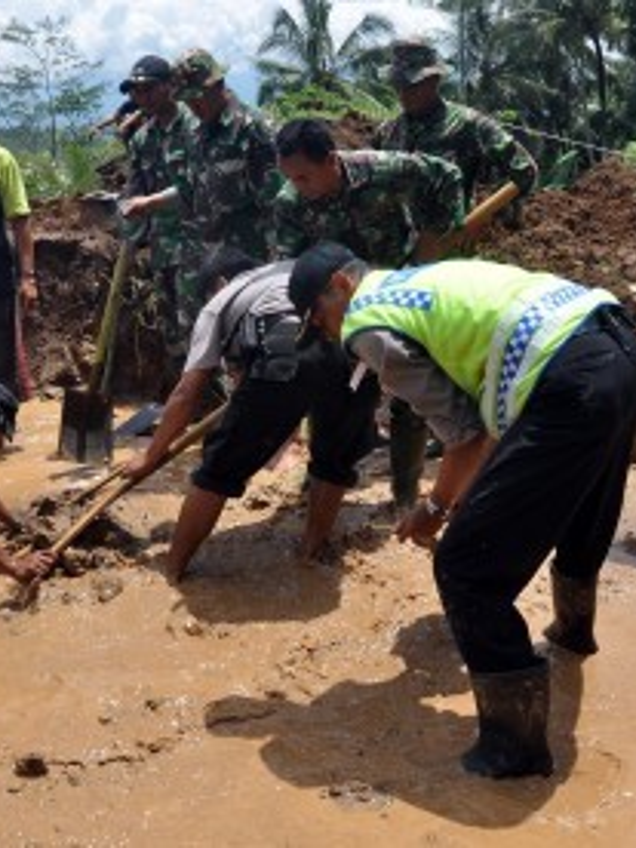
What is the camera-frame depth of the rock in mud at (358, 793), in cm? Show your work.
Edges: (325, 792), (391, 797)
Real size across the line of sight ≈ 17.7 cm
Size in the image = √((391 − 325)² + (797 − 792)²) = 66 px
Focal length ≈ 1230 px
Depth = focal length × real size / size in the image = 1230 × 17.7 / 66 = 329.9 cm
